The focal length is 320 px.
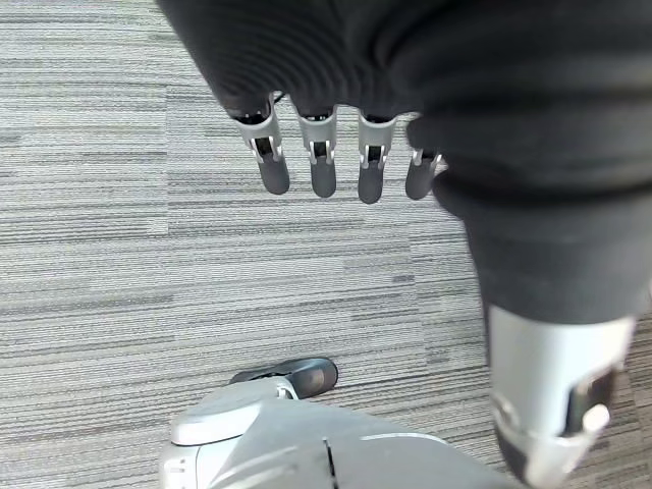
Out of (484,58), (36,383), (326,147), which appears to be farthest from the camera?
(36,383)

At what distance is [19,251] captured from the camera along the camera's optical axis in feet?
1.67

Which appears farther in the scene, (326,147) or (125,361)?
(125,361)

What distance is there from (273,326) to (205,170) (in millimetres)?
302

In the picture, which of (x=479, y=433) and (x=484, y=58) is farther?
(x=479, y=433)

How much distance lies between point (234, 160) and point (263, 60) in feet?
1.83

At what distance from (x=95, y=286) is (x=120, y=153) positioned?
0.23m

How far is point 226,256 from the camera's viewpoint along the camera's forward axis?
55.2 cm

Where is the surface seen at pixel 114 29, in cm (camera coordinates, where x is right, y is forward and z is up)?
(-40.4, 58.8, 43.3)

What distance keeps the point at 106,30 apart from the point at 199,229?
0.42 meters

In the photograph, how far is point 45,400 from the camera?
1.591 feet

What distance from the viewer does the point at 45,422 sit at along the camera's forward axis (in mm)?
480

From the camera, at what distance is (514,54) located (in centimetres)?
4.1

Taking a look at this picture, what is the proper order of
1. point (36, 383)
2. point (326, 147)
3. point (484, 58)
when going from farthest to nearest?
1. point (36, 383)
2. point (326, 147)
3. point (484, 58)

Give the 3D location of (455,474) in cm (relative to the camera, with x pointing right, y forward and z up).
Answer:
(3.5, 9.2, -6.1)

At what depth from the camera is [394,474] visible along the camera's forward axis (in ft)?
0.29

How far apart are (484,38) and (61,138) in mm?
722

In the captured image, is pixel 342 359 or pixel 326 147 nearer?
pixel 326 147

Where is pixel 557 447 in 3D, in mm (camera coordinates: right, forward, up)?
(50, 71, -41)

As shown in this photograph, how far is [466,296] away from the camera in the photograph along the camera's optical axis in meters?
0.60

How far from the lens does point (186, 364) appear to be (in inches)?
20.43

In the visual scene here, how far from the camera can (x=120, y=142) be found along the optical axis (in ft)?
1.83

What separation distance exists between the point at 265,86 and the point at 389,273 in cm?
52.6
